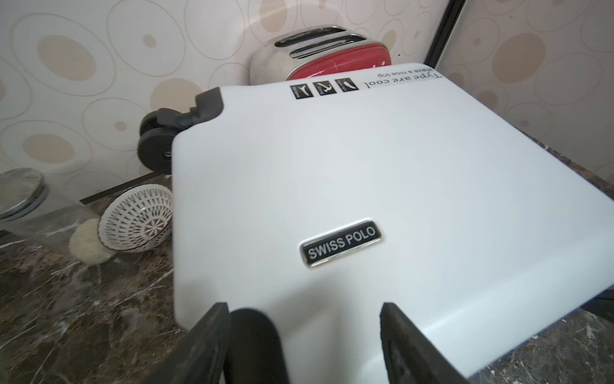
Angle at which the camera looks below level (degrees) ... 55
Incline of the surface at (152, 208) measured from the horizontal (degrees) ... 31
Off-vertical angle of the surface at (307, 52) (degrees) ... 83
